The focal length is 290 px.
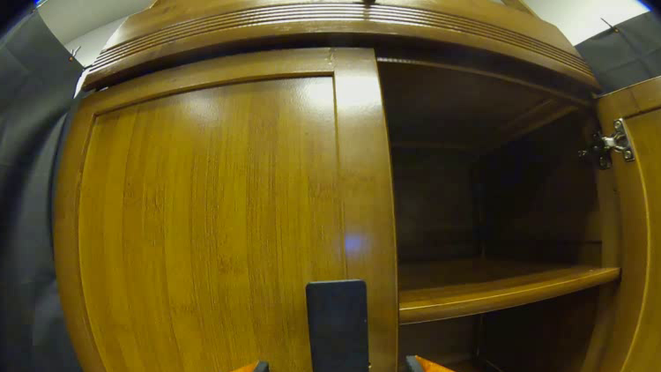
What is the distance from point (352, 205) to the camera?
161 millimetres

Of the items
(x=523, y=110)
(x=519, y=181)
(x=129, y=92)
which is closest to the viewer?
(x=129, y=92)

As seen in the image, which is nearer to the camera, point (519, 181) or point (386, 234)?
point (386, 234)

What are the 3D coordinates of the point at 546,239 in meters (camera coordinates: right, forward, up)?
(0.314, 0.315, -0.070)

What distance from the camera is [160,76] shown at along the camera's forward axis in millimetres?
186

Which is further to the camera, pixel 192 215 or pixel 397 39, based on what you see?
pixel 397 39

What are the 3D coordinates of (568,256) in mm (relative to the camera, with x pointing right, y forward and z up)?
(312, 262, -84)

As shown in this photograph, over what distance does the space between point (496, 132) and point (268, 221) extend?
0.390 m

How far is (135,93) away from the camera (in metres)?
0.180

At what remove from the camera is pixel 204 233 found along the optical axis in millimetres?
155

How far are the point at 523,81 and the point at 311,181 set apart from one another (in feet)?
0.791

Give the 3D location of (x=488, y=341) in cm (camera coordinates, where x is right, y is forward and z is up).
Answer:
(31.9, 41.1, -33.1)

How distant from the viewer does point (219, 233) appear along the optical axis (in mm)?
156

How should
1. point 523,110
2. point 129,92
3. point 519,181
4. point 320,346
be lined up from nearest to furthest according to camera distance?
point 320,346 < point 129,92 < point 523,110 < point 519,181

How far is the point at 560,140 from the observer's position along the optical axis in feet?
0.947

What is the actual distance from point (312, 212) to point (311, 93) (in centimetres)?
9.2

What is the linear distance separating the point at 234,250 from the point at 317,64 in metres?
0.154

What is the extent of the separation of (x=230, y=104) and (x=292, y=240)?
111 millimetres

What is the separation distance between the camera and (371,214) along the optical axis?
16.0 cm

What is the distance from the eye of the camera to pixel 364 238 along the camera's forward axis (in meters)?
0.156

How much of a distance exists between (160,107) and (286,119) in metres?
0.099

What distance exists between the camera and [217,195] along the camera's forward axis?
6.34 inches

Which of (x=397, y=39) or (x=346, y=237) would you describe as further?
(x=397, y=39)
